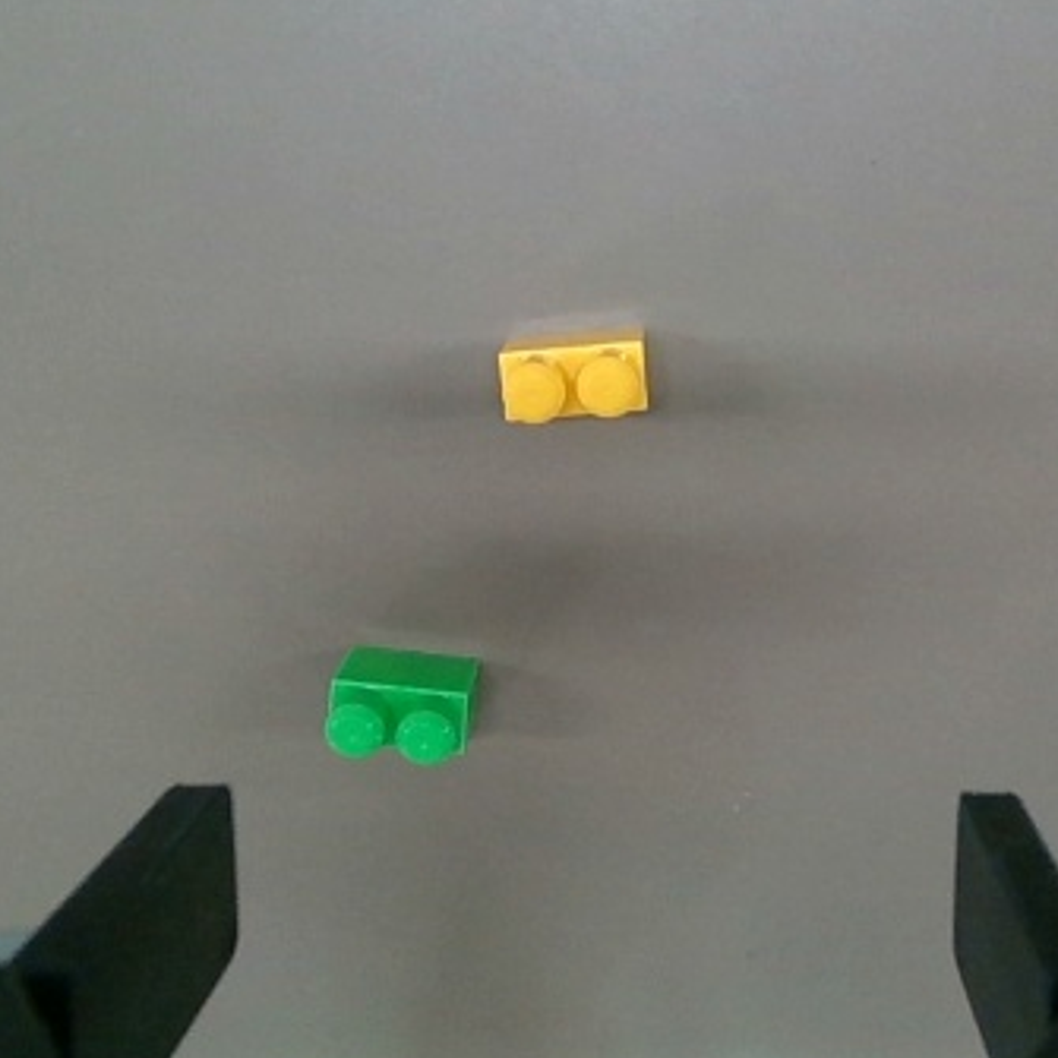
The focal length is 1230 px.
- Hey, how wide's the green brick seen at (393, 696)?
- 65 millimeters.
